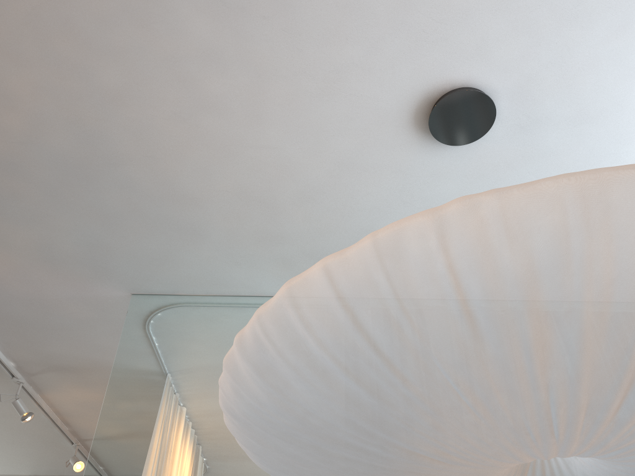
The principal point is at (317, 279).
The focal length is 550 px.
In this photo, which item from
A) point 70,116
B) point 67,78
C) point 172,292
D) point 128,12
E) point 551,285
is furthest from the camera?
point 172,292

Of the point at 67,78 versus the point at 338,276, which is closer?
the point at 338,276

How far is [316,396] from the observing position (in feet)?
3.17

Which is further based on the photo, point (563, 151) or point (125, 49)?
point (563, 151)

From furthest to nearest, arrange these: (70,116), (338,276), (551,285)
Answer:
(70,116) → (338,276) → (551,285)

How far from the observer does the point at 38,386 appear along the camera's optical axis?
3748mm

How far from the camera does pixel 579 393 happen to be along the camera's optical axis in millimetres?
841

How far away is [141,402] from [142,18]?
5.30 feet

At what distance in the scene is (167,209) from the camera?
2399 mm

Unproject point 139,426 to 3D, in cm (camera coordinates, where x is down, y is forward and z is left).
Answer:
(66, 245, 79)

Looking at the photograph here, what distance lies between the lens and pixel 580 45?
1793mm

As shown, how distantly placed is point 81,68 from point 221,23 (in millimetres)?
526

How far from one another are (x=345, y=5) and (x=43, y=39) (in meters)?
0.99

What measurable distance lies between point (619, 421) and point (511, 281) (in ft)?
1.20

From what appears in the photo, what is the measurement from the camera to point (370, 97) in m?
1.95

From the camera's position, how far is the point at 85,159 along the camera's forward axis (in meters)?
2.19

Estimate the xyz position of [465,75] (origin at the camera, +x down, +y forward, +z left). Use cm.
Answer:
(-70, 188, -51)

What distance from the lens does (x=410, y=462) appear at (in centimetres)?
106

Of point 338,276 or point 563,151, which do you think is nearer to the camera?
point 338,276

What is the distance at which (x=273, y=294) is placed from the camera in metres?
2.89

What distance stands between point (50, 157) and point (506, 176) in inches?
72.3

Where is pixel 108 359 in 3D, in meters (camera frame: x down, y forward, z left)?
(0.51, 3.45, 1.31)

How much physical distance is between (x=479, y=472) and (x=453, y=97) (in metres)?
1.31
